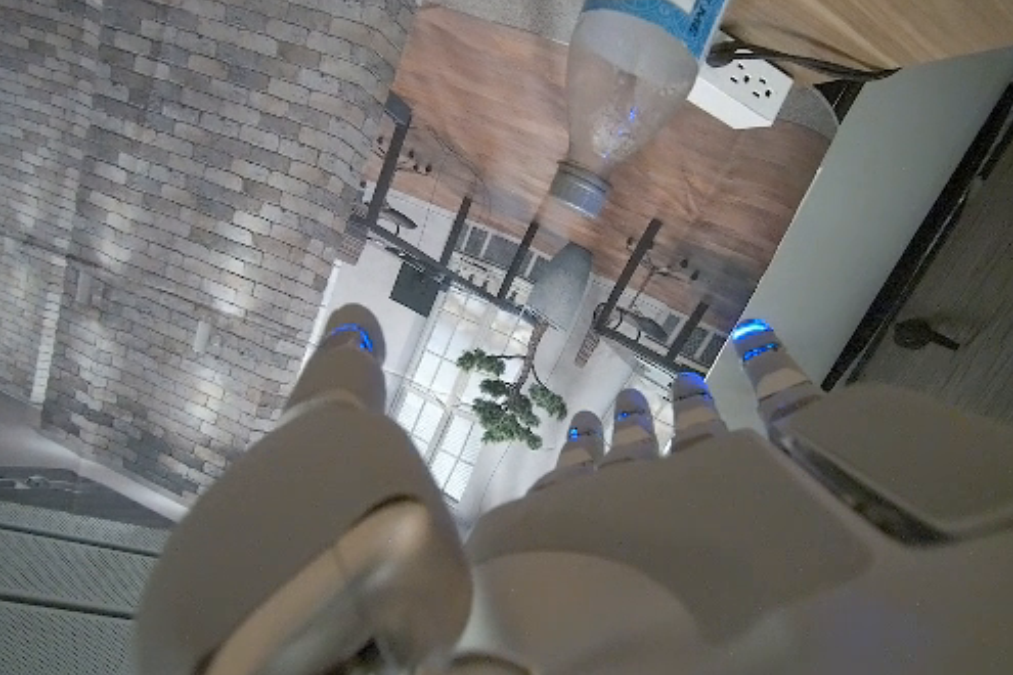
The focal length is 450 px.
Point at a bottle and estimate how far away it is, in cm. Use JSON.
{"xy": [657, 1], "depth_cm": 19.8}
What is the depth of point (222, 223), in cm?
55.3
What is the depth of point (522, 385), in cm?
70.1
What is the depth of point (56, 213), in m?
0.517
